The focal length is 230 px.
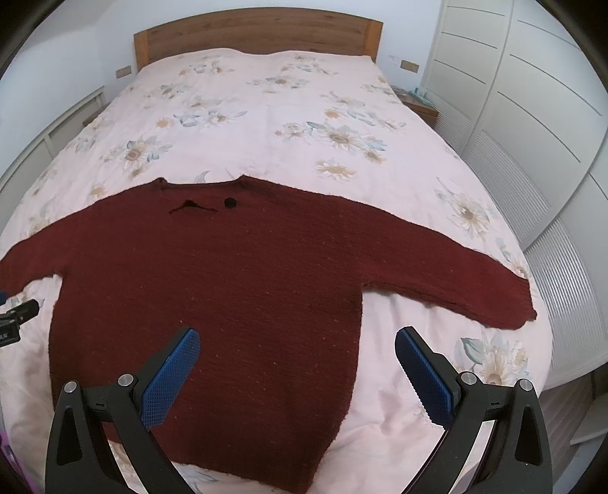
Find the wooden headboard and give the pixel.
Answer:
[258,34]

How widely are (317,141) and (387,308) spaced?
43.2 centimetres

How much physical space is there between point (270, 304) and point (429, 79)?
7.073ft

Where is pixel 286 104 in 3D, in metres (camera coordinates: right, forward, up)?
(-0.046, 0.684, 0.534)

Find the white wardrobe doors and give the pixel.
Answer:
[532,113]

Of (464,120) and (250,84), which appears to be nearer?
(250,84)

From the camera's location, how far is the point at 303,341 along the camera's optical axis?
264mm

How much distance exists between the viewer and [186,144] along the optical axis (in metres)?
0.50

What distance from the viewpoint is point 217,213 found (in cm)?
35.5

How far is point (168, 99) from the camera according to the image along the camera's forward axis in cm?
72.3

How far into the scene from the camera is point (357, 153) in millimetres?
513

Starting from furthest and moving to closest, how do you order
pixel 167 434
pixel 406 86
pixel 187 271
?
pixel 406 86 → pixel 187 271 → pixel 167 434

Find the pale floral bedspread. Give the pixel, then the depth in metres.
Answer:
(265, 125), 0.566 metres

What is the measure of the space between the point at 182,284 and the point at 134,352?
0.384 feet

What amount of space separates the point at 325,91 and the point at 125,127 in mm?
822

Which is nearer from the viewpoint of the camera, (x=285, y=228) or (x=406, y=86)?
(x=285, y=228)

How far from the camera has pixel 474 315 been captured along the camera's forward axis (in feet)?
0.97

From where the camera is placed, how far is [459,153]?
1.22 meters

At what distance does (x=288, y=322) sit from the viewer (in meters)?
0.28

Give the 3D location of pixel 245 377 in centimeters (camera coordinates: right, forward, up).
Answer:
(-6.1, 23.4, -13.2)
